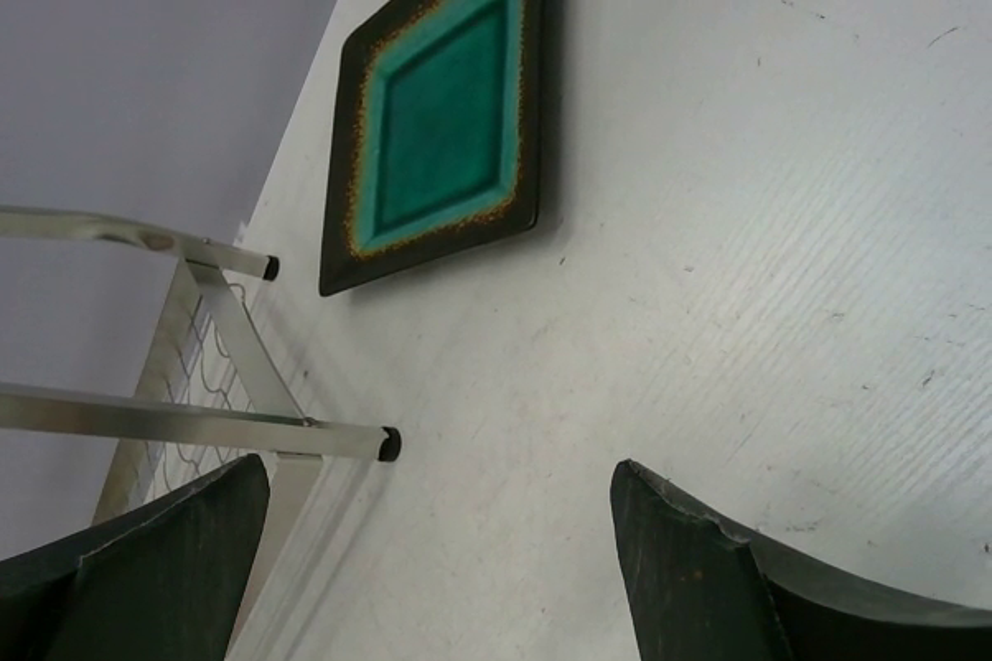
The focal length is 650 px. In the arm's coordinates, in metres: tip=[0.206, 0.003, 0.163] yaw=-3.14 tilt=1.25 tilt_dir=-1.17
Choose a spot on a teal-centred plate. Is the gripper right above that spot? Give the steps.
Teal-centred plate: pixel (434, 165)
Going straight down, the gripper lands at: (747, 496)
Error right in the picture ≈ -0.182 m
Error up in the picture ≈ 0.211 m
Picture right, in the arm's axes = (cos(yaw), sin(yaw)) = (cos(-3.14), sin(-3.14)) = (-1.000, -0.002)
Picture up, in the arm's axes = (-sin(yaw), cos(yaw)) = (0.002, -1.000)
Move = error right × picture right + error up × picture up = -0.182 × (-1.000, -0.002) + 0.211 × (0.002, -1.000) = (0.182, -0.211) m
New position = tip + move = (0.206, 0.003) + (0.182, -0.211) = (0.388, -0.208) m
Length of the move = √(0.182² + (-0.211)²) = 0.279 m
Lined up (within 0.02 m)? 0.279 ≥ 0.02, so no
